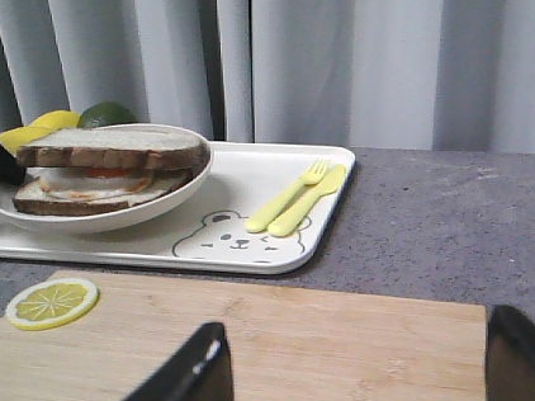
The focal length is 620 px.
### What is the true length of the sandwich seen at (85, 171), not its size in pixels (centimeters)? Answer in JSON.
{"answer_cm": 15.6}

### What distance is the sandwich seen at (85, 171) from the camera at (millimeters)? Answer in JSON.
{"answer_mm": 570}

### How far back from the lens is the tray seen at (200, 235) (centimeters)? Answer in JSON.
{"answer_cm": 55.6}

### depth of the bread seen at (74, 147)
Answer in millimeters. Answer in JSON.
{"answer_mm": 547}

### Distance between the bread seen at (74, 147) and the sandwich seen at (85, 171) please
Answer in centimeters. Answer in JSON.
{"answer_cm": 3.1}

